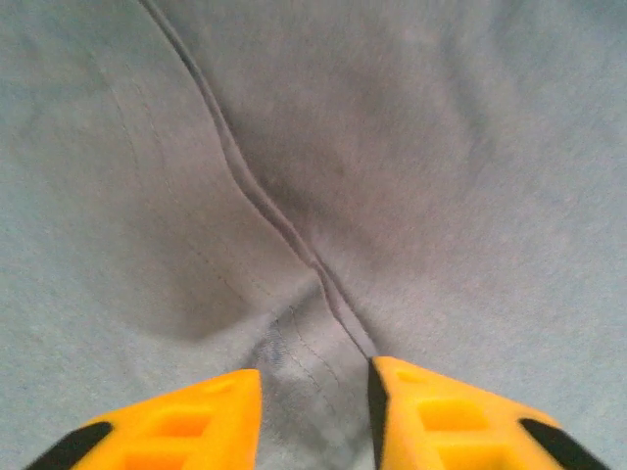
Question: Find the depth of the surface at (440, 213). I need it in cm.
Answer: around 11.7 cm

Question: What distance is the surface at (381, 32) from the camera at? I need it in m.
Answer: around 0.099 m

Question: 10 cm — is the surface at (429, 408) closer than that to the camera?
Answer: yes

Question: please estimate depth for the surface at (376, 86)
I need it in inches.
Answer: around 4.0 in

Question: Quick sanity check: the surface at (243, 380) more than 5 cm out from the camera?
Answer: yes

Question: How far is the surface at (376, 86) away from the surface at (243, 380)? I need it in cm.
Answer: around 8.1 cm

